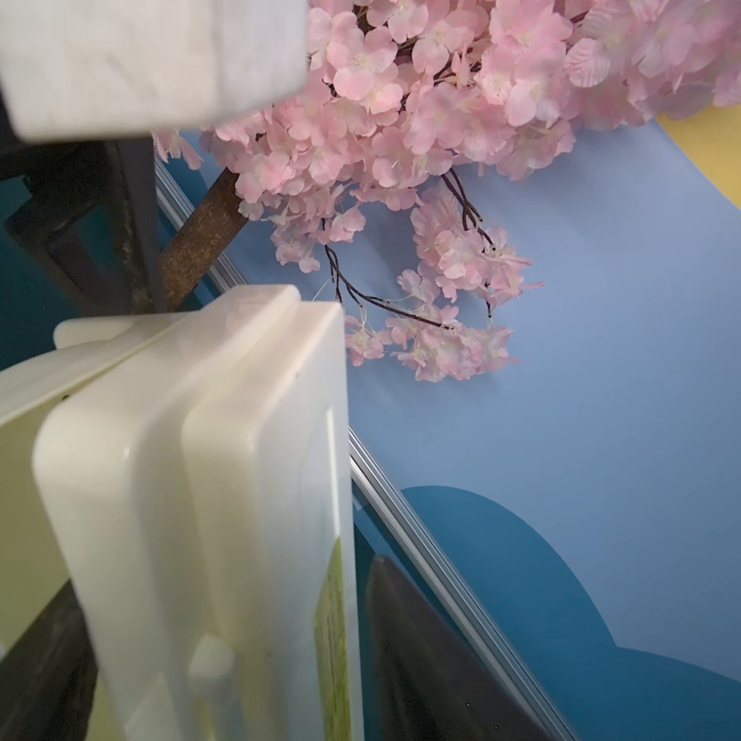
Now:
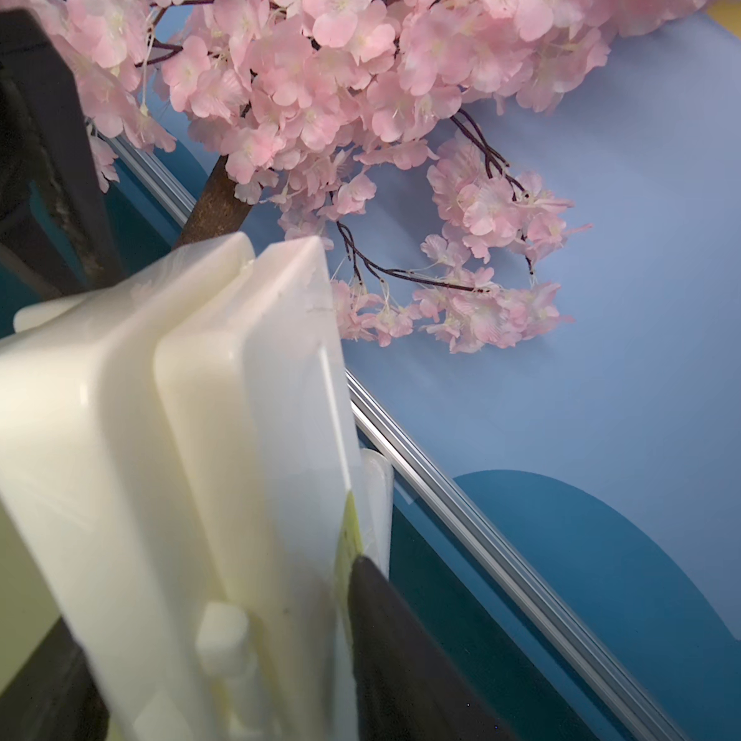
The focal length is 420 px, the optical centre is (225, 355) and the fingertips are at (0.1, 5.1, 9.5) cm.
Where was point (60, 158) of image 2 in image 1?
[136, 209]
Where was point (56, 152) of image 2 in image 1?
[135, 204]
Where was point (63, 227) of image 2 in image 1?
[123, 261]
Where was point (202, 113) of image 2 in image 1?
[225, 137]
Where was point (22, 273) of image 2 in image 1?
[65, 288]
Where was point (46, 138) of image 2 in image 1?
[130, 192]
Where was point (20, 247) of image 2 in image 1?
[68, 266]
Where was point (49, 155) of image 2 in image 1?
[129, 206]
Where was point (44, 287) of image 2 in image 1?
[87, 305]
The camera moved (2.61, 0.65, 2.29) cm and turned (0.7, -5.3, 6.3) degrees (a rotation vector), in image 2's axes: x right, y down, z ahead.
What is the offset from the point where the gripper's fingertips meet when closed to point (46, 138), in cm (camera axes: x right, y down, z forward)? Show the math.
Match in image 1: (130, 192)
Lens distortion: small
Corrected for the turn = (130, 192) rotated by (-0.7, 5.3, -6.3) degrees = (154, 210)
Parallax in x = 154 − 46 = 108 px
Pixels from centre = 154 − 225 = -71 px
Depth = (focal length × move right − pixels from centre × move ahead) / parallax = (420 × 2.61 − (-71) × 2.29) / 108 = (1096.2 − (-162.59)) / 108 = 1258.79 / 108 = 11.7 cm
Right of the camera ≈ -5.0 cm
Down from the camera ≈ -5.6 cm
Offset = (right, down, depth) − fingertips = (-5.0, -5.6, 11.7) − (0.1, 5.1, 9.5) = (-5.1, -10.7, 2.2) cm
Between the fingers? no
